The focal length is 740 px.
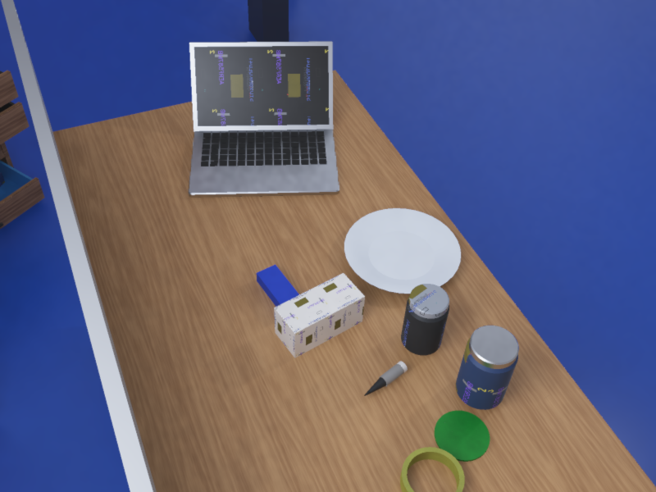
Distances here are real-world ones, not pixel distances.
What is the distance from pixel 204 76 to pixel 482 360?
88.6 cm

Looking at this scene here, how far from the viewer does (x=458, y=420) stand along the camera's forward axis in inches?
45.23

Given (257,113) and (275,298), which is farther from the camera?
(257,113)

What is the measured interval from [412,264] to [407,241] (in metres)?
0.06

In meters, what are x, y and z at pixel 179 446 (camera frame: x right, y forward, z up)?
(-0.223, 1.108, -0.302)

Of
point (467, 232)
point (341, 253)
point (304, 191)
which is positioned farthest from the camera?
point (467, 232)

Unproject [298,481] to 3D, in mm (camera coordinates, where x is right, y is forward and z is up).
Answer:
(-43, 1075, -345)

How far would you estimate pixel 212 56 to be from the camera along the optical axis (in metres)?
1.58

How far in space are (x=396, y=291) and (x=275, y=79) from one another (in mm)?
581

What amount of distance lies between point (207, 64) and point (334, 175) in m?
0.37

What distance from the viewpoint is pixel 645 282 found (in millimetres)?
2309

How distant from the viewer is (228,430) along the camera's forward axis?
3.704 ft

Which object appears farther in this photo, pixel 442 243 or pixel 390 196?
pixel 390 196

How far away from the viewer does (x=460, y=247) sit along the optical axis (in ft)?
4.63

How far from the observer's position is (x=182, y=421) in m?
1.14

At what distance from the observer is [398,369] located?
1.19 metres

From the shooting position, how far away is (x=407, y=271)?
1.36m
